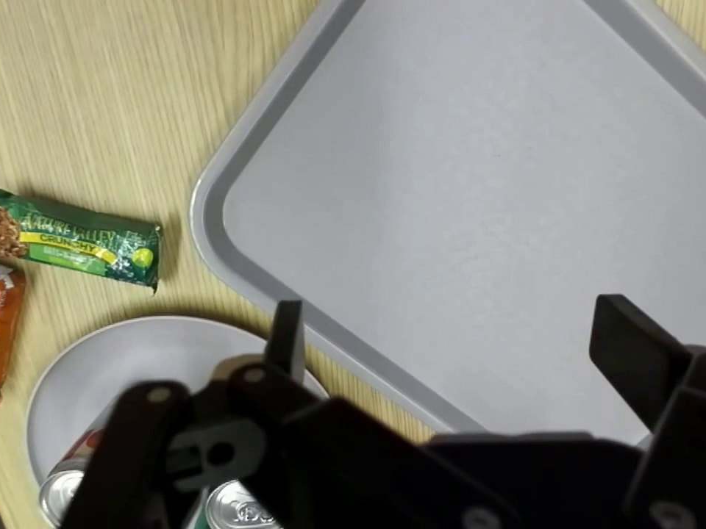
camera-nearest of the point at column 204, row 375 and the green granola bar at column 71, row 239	green granola bar at column 71, row 239
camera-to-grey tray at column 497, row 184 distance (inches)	14
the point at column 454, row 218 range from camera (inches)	15
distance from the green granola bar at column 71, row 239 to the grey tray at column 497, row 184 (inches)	11
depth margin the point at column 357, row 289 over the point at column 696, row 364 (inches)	11
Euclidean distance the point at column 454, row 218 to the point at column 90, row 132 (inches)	10
